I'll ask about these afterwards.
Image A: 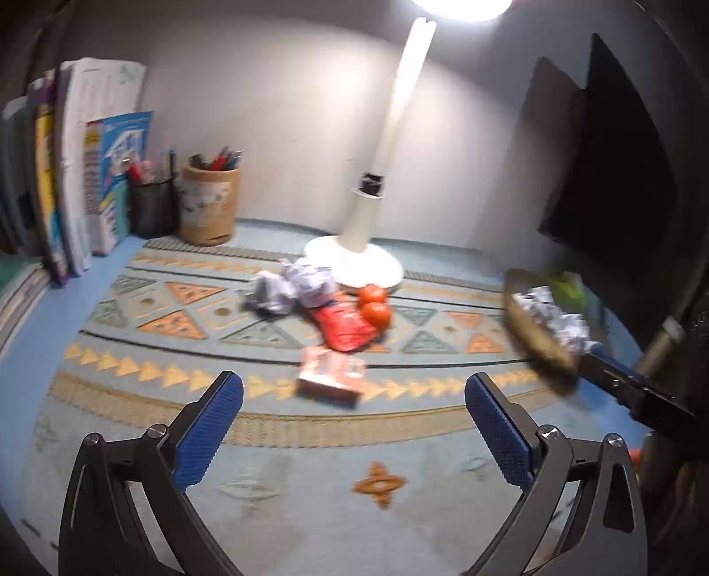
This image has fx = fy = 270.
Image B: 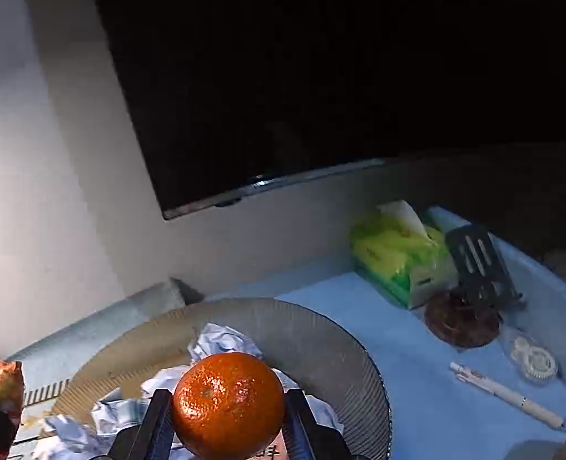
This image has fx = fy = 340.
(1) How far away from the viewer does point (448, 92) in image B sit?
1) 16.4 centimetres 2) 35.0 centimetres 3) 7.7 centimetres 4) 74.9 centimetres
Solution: 2
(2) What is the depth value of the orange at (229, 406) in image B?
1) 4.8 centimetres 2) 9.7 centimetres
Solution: 2
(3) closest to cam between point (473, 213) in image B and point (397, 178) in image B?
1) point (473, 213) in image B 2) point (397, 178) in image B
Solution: 2
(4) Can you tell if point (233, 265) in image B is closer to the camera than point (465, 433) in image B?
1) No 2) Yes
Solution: 1
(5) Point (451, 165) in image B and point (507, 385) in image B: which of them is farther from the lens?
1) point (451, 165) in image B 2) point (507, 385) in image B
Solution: 1
